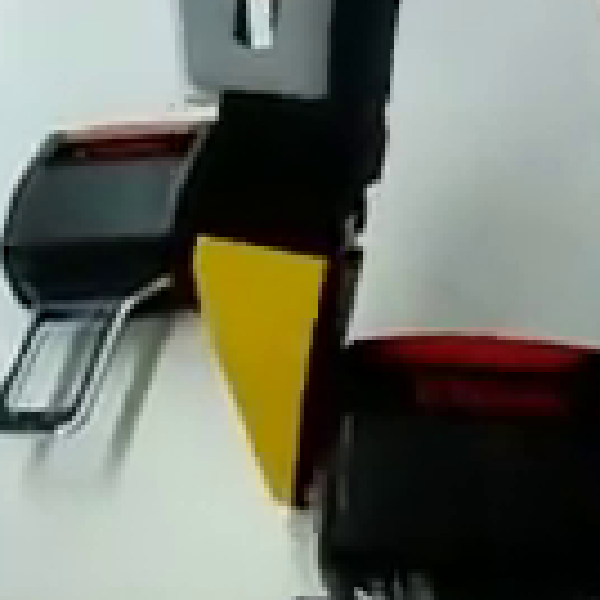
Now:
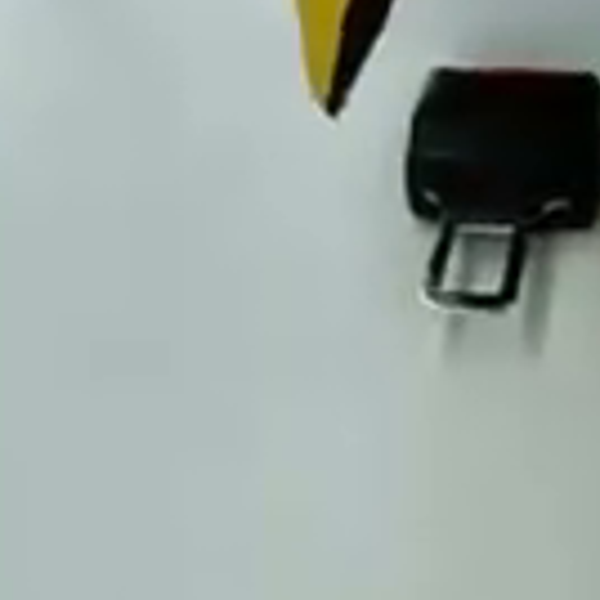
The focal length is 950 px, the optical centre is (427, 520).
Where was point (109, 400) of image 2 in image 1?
out of view
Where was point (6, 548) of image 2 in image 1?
out of view
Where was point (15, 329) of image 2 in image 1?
out of view
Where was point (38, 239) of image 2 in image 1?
out of view
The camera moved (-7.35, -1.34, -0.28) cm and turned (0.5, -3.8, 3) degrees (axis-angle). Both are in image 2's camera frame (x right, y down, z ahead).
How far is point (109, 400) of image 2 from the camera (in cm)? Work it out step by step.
Match in image 1: out of view, so can't triangulate
Depth by eye ≈ 22.7 cm
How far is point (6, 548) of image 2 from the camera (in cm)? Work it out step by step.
Match in image 1: out of view, so can't triangulate
Depth by eye ≈ 20.6 cm
